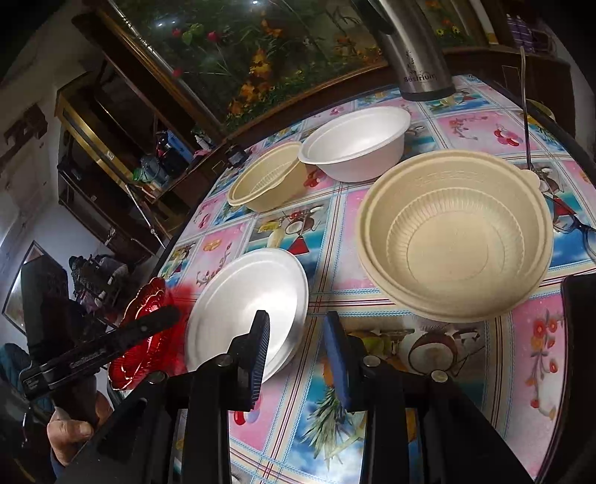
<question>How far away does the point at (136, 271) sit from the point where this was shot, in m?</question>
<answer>Estimated at 3.388 m.</answer>
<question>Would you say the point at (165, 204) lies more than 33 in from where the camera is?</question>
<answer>yes</answer>
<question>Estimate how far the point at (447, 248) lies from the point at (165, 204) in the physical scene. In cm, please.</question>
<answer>Close to 235.5 cm.</answer>
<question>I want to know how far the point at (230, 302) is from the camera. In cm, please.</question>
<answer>It's about 20.1 cm away.</answer>
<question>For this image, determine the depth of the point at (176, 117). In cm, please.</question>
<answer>I'd say 132.2 cm.</answer>
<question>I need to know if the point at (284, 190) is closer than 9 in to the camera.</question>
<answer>no</answer>
